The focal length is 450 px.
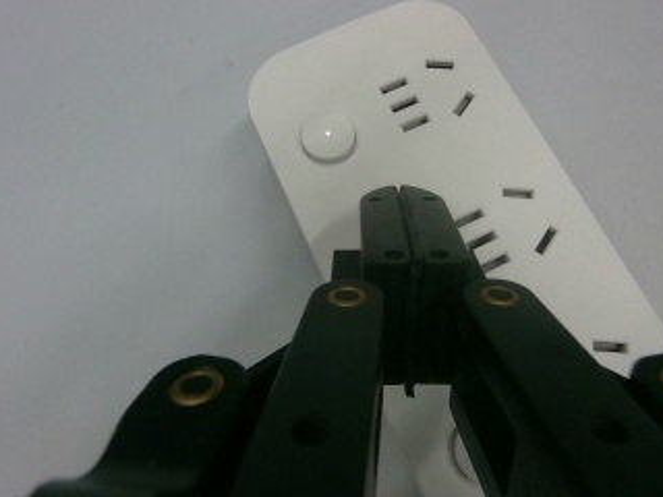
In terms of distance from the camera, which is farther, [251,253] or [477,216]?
[251,253]

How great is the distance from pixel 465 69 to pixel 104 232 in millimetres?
123

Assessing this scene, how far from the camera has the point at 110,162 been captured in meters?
0.159

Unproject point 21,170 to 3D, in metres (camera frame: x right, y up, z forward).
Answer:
(-0.107, 0.027, 0.162)

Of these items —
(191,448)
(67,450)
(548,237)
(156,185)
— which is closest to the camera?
(191,448)

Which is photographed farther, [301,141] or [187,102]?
[187,102]

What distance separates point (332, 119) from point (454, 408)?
7.7 centimetres

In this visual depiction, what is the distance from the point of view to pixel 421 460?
0.095 m

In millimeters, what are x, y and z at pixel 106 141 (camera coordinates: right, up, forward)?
(-78, 37, 162)

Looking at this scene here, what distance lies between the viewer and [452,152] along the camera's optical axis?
114mm

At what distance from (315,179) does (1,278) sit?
0.365 ft

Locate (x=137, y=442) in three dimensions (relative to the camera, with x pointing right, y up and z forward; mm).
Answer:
(-22, -22, 52)

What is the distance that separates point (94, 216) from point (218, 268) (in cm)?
4.7

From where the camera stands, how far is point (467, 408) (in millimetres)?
77

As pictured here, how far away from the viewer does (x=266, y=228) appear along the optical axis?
146 mm

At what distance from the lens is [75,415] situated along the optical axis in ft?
0.447

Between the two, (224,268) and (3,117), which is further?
(3,117)

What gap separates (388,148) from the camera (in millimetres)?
116

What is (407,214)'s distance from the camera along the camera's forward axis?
0.306ft

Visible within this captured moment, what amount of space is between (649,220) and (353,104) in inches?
3.94

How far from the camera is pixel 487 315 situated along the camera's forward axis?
67 millimetres

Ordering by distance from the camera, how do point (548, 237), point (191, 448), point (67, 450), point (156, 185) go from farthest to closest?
1. point (156, 185)
2. point (67, 450)
3. point (548, 237)
4. point (191, 448)

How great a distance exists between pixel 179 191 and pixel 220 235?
2.2cm
